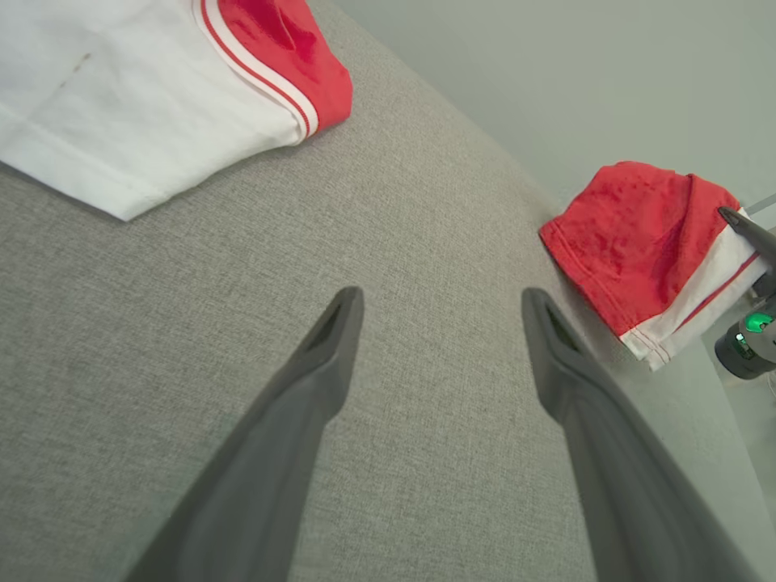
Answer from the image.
From the image, the width of the red garment at pixel (x=657, y=261) is estimated at 5.8 inches.
